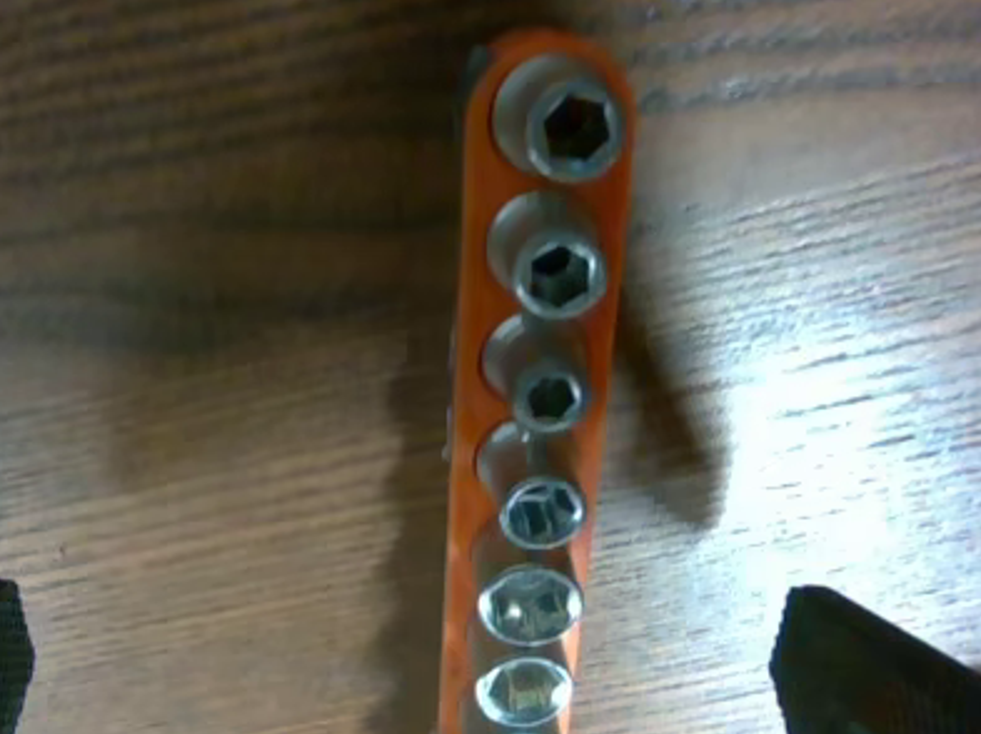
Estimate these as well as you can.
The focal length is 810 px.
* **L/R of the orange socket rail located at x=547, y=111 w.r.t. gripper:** right
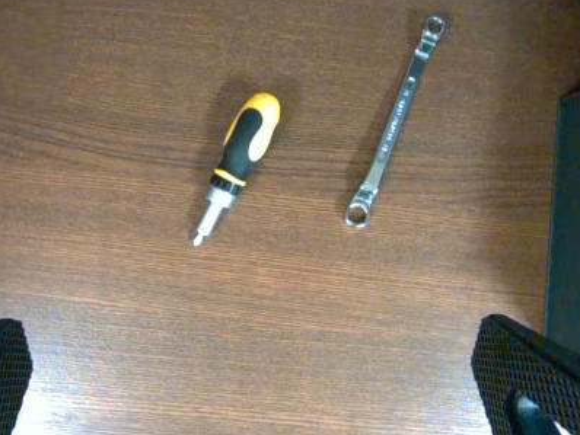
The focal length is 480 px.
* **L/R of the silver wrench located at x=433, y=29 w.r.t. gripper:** right
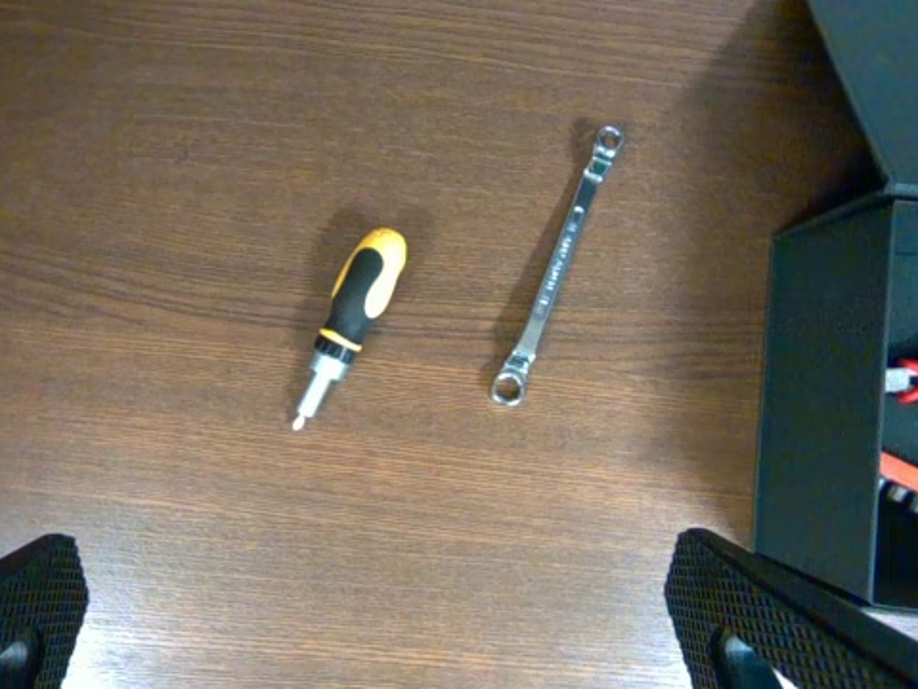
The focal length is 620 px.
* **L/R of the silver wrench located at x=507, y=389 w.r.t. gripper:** right
